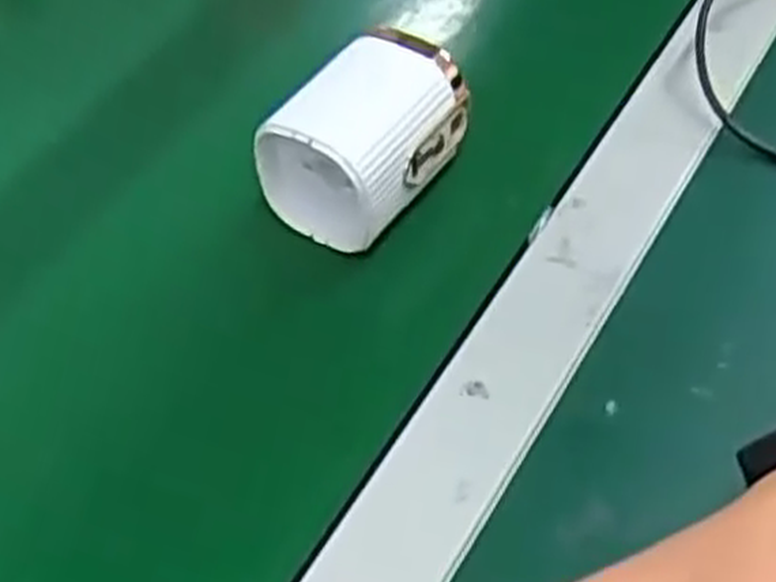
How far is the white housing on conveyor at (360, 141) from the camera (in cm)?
42.4
